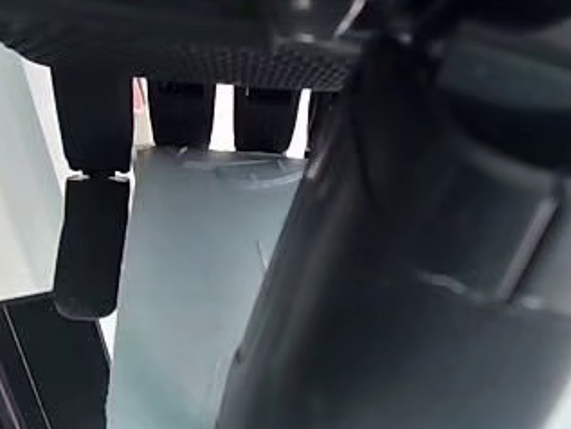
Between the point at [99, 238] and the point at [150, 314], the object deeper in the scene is the point at [99, 238].
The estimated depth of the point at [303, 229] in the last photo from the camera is 6 centimeters.
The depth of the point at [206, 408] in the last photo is 11 centimeters.
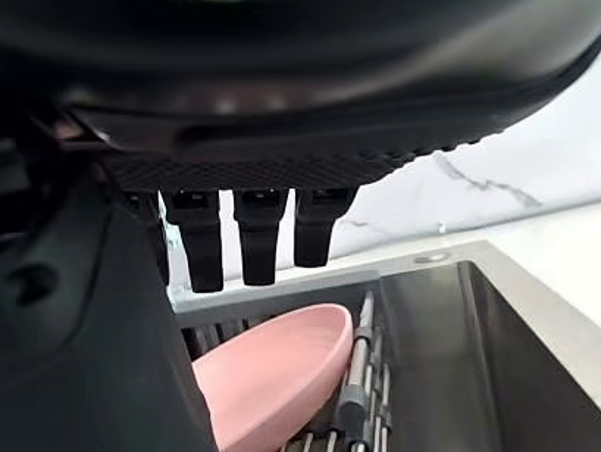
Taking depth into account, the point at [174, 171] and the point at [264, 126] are 2 centimeters apart.
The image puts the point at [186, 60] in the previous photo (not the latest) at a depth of 8 centimeters.
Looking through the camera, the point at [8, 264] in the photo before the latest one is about 47 centimeters away.
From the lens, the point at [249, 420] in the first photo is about 8 centimeters away.
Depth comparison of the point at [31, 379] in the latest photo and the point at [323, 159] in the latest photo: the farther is the point at [323, 159] in the latest photo.
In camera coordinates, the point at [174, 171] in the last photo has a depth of 7 centimeters.
